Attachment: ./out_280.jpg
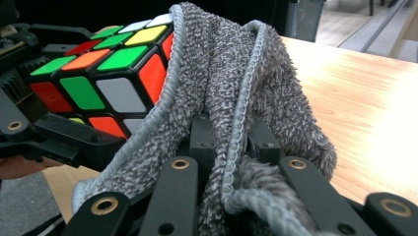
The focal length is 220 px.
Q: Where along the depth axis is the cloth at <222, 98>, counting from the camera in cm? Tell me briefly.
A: The depth is 9.1 cm.
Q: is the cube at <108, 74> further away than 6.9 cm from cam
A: Yes.
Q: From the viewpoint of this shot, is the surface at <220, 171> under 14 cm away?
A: Yes.
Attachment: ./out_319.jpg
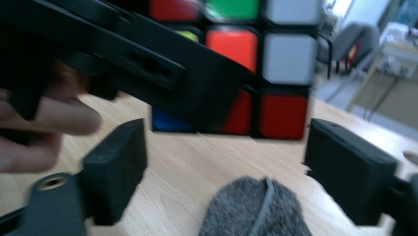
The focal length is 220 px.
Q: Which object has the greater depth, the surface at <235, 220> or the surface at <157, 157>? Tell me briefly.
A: The surface at <157, 157> is further.
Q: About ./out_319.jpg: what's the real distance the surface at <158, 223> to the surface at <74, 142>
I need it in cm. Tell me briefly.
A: Around 15.7 cm.
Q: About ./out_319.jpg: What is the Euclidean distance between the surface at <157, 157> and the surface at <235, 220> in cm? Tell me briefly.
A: Approximately 13.9 cm.
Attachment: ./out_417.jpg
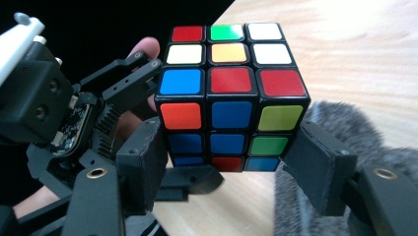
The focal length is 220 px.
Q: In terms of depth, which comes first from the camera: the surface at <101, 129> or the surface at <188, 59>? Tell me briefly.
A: The surface at <188, 59> is nearer.
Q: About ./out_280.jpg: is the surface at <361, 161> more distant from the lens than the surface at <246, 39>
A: Yes.
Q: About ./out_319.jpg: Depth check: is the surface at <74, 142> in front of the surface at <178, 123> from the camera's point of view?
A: No.
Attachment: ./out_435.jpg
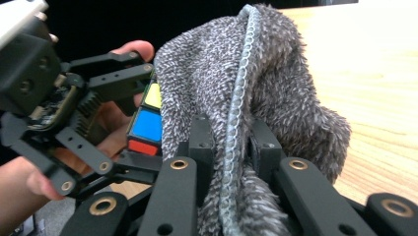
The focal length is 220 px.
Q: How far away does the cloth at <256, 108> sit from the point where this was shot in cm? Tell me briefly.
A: 9.8 cm or so.
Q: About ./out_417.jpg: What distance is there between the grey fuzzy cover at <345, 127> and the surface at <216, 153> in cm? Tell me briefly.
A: 12.7 cm or so.
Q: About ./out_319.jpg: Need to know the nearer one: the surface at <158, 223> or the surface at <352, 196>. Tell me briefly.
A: The surface at <352, 196> is nearer.
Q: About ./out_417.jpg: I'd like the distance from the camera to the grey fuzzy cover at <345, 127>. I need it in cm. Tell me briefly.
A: I'd estimate 16.7 cm.
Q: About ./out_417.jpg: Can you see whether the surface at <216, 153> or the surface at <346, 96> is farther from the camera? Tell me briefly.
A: The surface at <346, 96> is further away.
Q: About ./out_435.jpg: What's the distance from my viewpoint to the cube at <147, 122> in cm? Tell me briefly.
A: It's roughly 15.5 cm from the lens.
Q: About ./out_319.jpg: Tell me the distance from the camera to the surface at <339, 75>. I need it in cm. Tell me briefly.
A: It's roughly 294.8 cm from the lens.
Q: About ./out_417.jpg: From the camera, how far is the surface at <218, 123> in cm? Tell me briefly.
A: About 8.0 cm from the camera.
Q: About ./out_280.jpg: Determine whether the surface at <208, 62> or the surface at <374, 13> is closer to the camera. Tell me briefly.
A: The surface at <208, 62>.
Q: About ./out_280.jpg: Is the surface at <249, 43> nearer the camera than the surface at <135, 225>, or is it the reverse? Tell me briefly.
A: The surface at <135, 225> is closest.
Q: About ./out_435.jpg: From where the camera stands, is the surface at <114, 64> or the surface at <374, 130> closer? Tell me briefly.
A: Should be the surface at <114, 64>.
